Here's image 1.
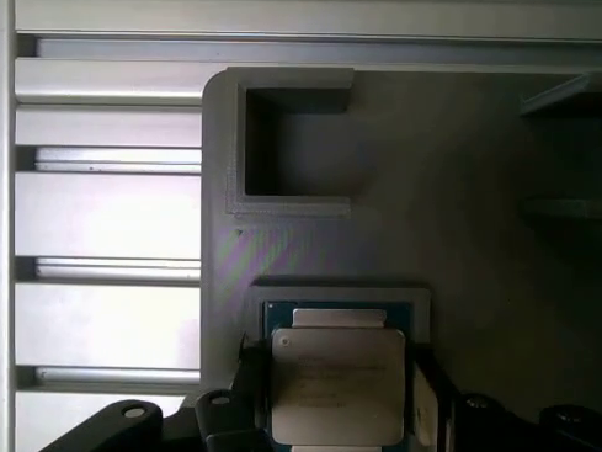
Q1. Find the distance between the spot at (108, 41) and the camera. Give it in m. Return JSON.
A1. {"estimate_m": 0.169}

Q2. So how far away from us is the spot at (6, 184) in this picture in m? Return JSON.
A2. {"estimate_m": 0.171}

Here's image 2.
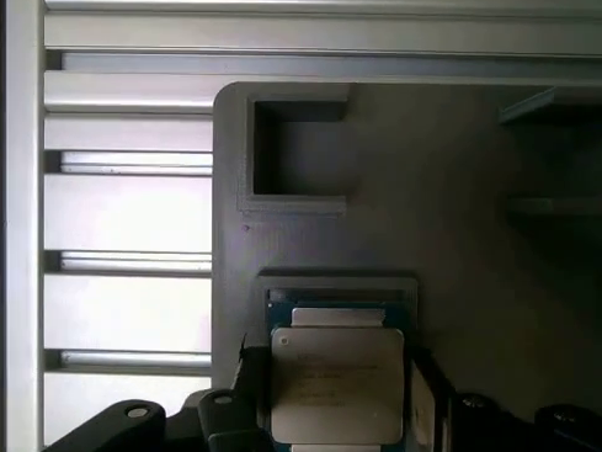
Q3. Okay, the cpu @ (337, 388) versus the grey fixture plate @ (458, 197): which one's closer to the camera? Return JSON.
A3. {"estimate": "cpu"}

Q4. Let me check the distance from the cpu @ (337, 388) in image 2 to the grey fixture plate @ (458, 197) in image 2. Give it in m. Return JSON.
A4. {"estimate_m": 0.083}

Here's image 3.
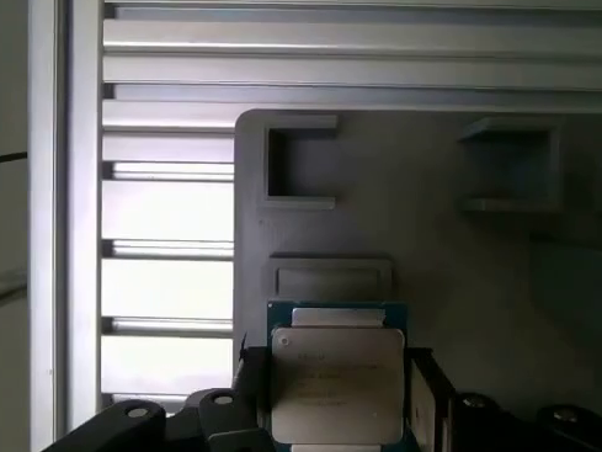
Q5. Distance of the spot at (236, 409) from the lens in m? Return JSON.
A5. {"estimate_m": 0.114}

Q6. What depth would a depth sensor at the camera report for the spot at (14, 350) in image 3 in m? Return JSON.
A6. {"estimate_m": 1.094}

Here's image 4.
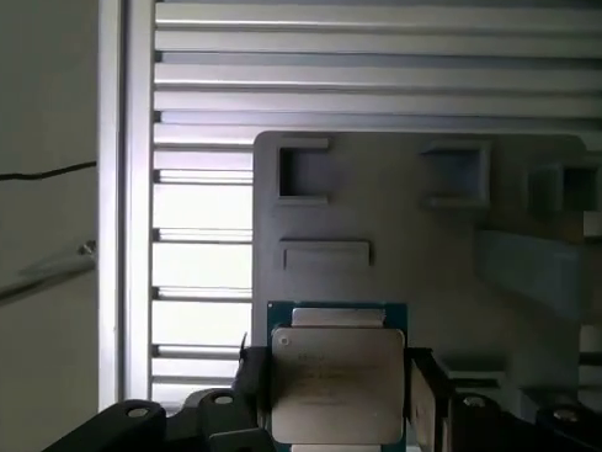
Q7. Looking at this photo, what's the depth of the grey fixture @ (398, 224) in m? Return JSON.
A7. {"estimate_m": 0.319}

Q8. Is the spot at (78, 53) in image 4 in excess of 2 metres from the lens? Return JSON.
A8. {"estimate": false}

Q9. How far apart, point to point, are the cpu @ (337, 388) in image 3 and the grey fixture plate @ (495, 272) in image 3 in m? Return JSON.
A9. {"estimate_m": 0.121}

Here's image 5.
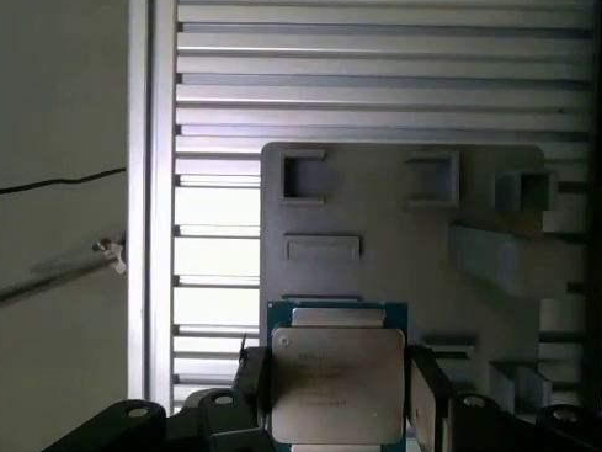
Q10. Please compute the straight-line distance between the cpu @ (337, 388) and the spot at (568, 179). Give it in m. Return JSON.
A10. {"estimate_m": 0.309}

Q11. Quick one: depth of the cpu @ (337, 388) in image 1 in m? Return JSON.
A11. {"estimate_m": 0.155}

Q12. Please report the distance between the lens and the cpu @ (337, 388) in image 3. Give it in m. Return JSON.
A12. {"estimate_m": 0.155}

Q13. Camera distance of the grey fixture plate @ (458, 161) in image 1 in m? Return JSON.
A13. {"estimate_m": 0.163}

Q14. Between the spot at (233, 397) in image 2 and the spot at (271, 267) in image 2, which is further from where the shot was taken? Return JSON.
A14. {"estimate": "spot at (271, 267) in image 2"}

